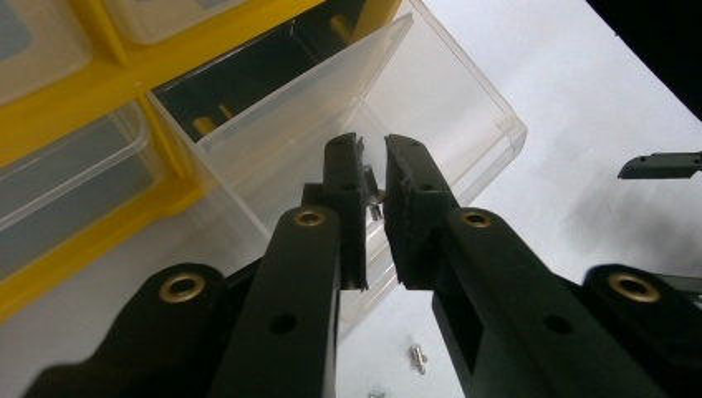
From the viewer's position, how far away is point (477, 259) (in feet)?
0.223

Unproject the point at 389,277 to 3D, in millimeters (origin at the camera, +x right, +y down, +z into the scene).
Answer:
(25, 49, 227)

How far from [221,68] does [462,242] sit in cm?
19.5

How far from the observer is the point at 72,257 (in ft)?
0.543

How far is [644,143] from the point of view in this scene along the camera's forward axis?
33.1cm

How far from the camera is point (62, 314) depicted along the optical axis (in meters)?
0.178

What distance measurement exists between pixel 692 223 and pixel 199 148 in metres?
0.412

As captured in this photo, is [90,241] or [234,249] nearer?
[90,241]

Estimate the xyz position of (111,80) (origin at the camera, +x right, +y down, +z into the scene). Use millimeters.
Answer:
(-65, -32, 97)

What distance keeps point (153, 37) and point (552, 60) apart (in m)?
0.342

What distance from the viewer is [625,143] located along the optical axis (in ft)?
1.063

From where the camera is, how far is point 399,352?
8.56 inches

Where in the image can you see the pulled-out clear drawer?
(429,98)

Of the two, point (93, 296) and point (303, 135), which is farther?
point (303, 135)

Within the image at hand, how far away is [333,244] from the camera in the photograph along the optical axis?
0.073 meters

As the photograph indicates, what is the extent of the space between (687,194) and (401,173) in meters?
0.374

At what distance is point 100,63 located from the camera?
0.311 feet

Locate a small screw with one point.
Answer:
(373, 196)

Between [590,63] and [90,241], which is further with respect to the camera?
[590,63]
